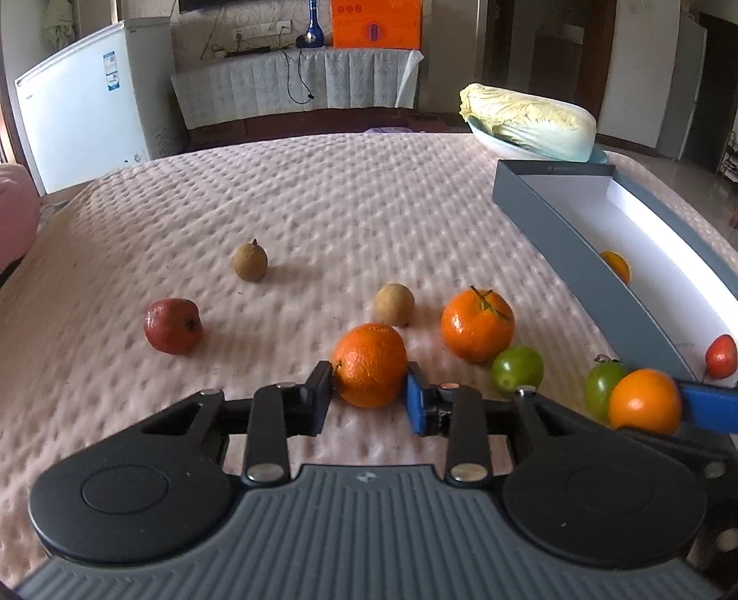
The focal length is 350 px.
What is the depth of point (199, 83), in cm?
132.7
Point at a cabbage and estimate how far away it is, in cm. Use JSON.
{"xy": [557, 130], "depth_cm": 34.9}
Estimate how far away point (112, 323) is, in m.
0.196
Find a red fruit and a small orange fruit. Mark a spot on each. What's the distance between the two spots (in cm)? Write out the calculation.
Red fruit: at (173, 327), depth ≈ 16.8 cm
Small orange fruit: at (370, 357), depth ≈ 13.8 cm
Difference in the image plane ≈ 10.9 cm
Depth difference = 16.8 − 13.8 = 3.0 cm
Total distance = √(difference in the image plane² + depth difference²) = √(10.9² + 3.0²) = 11.3 cm
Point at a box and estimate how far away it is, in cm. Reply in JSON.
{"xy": [362, 23], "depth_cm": 123.4}
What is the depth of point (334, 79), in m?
1.405
